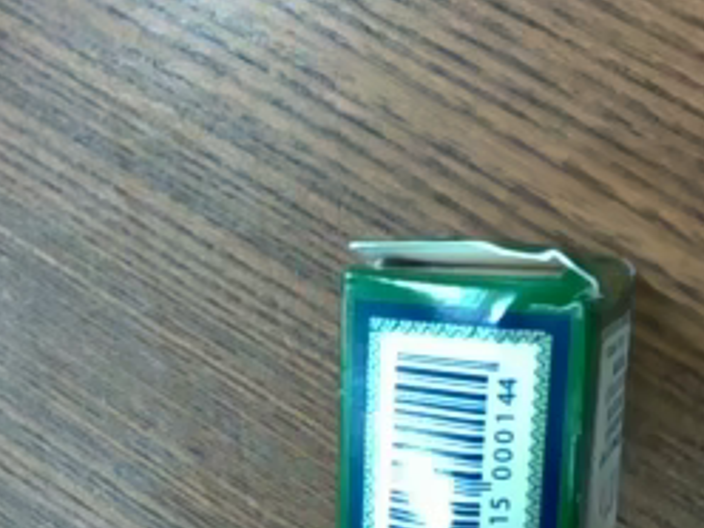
How far back from the lens is pixel (x=537, y=146)?
[A] 0.11 m
[B] 0.06 m
A

Measure the straight-line distance from pixel (x=134, y=183) to pixel (x=89, y=503).
[A] 0.02 m
[B] 0.05 m
B

How far is pixel (x=396, y=78) from me, looking through this camera?
[A] 0.25 m
[B] 0.12 m
B

Please tell me the depth of pixel (x=134, y=183) as seen from the camera.
[A] 0.13 m
[B] 0.27 m
A

How far apart, point to point, are pixel (x=537, y=146) and pixel (x=396, y=78)?
[A] 0.04 m
[B] 0.01 m
[C] 0.02 m
C

